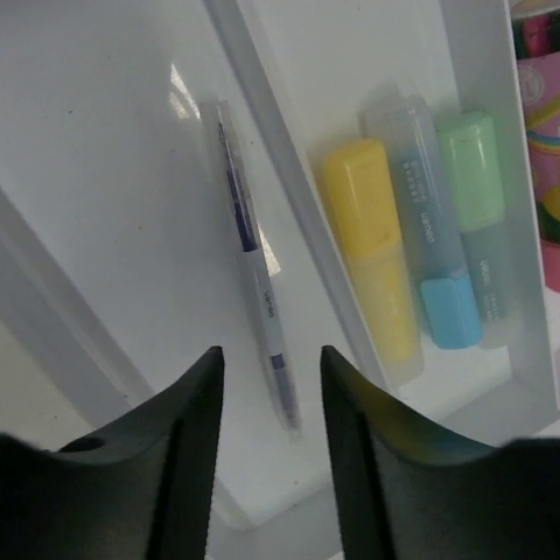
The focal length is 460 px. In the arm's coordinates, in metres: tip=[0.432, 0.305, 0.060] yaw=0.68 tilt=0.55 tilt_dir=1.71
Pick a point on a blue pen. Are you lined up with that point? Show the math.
Blue pen: pixel (214, 113)
Going straight down, the gripper lands at: (240, 289)
Offset right in the image ≈ -0.007 m
Offset up in the image ≈ 0.068 m
Image right, in the arm's axes = (cos(yaw), sin(yaw)) = (cos(0.68), sin(0.68)) = (0.778, 0.629)
Image up, in the arm's axes = (-sin(yaw), cos(yaw)) = (-0.629, 0.778)
Move = offset right × image right + offset up × image up = -0.007 × (0.778, 0.629) + 0.068 × (-0.629, 0.778) = (-0.048, 0.049) m
New position = tip + move = (0.432, 0.305) + (-0.048, 0.049) = (0.384, 0.354) m
Length of the move = √((-0.048)² + 0.049²) = 0.069 m
Lined up (within 0.02 m)? 0.069 ≥ 0.02, so no
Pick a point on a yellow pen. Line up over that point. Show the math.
Yellow pen: pixel (356, 169)
Going straight down, the gripper lands at: (240, 289)
Offset right in the image ≈ 0.040 m
Offset up in the image ≈ 0.049 m
Image right, in the arm's axes = (cos(yaw), sin(yaw)) = (cos(0.68), sin(0.68)) = (0.778, 0.629)
Image up, in the arm's axes = (-sin(yaw), cos(yaw)) = (-0.629, 0.778)
Move = offset right × image right + offset up × image up = 0.040 × (0.778, 0.629) + 0.049 × (-0.629, 0.778) = (0.000, 0.063) m
New position = tip + move = (0.432, 0.305) + (0.000, 0.063) = (0.432, 0.368) m
Length of the move = √(0.000² + 0.063²) = 0.063 m
Lined up before moving (within 0.02 m)? 0.063 ≥ 0.02, so no
